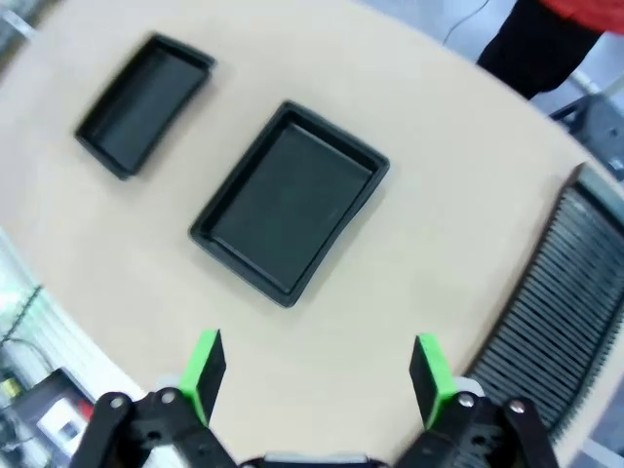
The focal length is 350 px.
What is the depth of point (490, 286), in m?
0.363
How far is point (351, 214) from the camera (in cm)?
35.4
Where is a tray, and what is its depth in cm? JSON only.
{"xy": [306, 175], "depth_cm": 38.9}
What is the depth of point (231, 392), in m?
0.371
